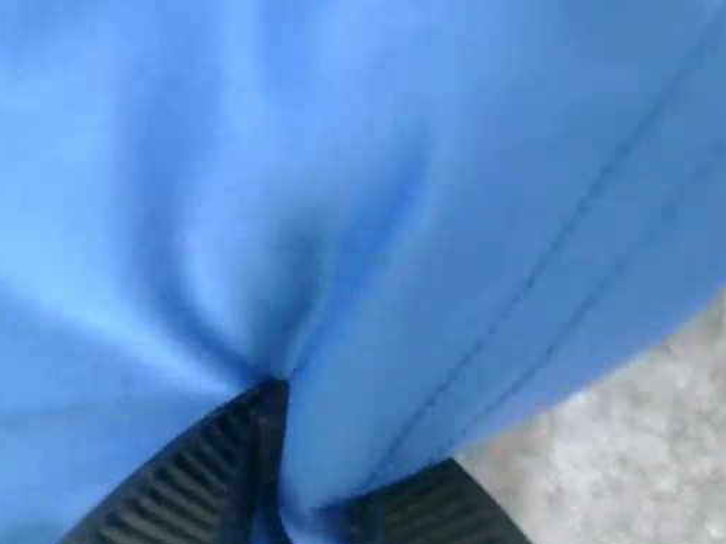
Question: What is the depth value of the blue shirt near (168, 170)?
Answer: 11.1 cm.

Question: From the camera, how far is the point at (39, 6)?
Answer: 10.1 cm.

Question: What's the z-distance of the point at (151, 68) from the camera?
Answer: 10.5 cm.

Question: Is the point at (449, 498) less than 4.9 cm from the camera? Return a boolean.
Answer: False

